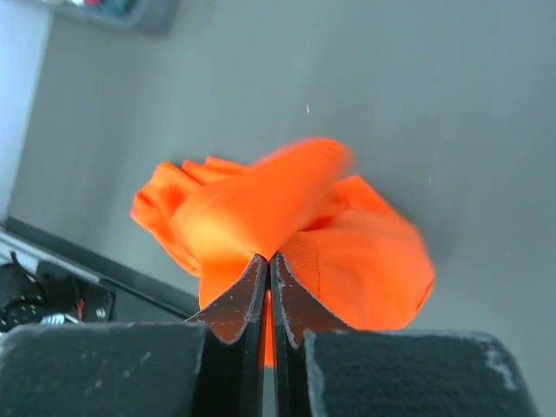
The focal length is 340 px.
Where along the depth axis is the spot at (273, 281), counting from the camera, in centimeters? Digits only. 10.6
Where along the depth axis is the spot at (75, 106), counting from the camera, in centimeters? Digits only. 61.8
Where along the depth axis is the spot at (53, 286), counting from the camera, in centimeters? Digits only. 55.6
Where along the depth axis is the spot at (163, 125), counting from the camera, in centimeters? Digits only. 54.1
